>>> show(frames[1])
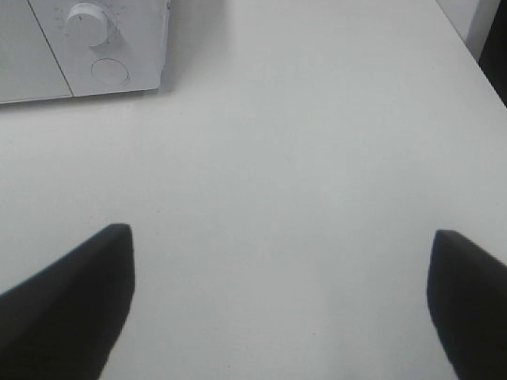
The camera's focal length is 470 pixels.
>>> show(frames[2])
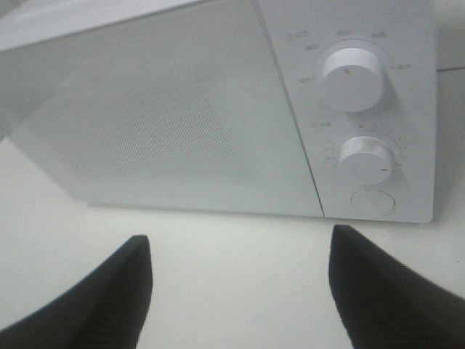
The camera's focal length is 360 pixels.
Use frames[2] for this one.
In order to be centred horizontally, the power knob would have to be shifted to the left.
